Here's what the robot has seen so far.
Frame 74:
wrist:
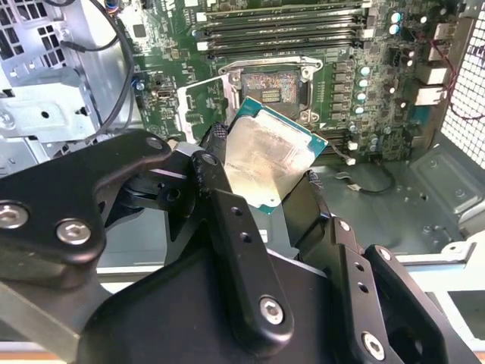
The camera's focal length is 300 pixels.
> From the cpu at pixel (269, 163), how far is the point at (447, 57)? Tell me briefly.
I get 23.8 cm.
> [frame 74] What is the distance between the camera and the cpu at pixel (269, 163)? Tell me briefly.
14.5 cm or so.
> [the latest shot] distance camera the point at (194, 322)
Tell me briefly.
Estimated at 5.9 cm.
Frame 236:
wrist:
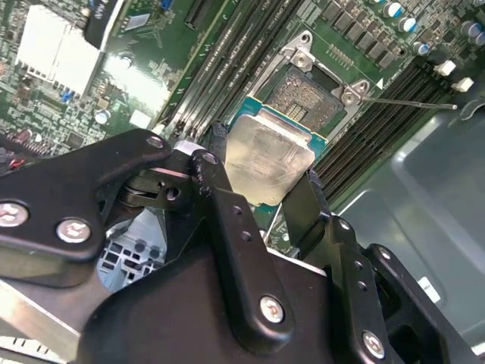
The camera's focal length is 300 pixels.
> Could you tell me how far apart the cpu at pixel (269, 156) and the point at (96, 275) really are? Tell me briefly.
I get 9.5 cm.
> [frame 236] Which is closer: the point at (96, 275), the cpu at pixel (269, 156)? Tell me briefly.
The point at (96, 275) is closer to the camera.
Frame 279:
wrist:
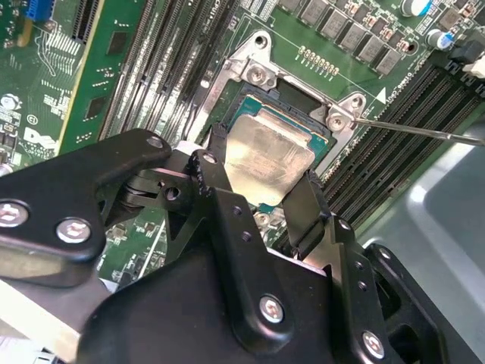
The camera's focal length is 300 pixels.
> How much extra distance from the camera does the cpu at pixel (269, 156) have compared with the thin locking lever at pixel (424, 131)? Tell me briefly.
Close to 3.1 cm.
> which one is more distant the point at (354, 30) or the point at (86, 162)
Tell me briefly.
The point at (354, 30) lies farther out.
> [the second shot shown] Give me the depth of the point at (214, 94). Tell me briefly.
I'd say 21.8 cm.
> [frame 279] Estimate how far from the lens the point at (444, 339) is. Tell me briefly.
Looks like 8.3 cm.
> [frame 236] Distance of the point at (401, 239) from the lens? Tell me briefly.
20.6 cm, roughly.
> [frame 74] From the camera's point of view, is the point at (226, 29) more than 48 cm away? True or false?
False
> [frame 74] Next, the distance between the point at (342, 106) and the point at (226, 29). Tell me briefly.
Best guess: 14.1 cm.
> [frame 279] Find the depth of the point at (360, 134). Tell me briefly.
The depth is 15.8 cm.
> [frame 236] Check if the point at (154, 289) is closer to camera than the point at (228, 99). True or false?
True
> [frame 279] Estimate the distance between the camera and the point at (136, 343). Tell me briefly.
Roughly 5.0 cm.
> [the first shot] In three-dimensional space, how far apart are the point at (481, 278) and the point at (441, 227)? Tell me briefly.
Looks like 5.0 cm.
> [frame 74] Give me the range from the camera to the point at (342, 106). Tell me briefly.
I'd estimate 31.7 cm.
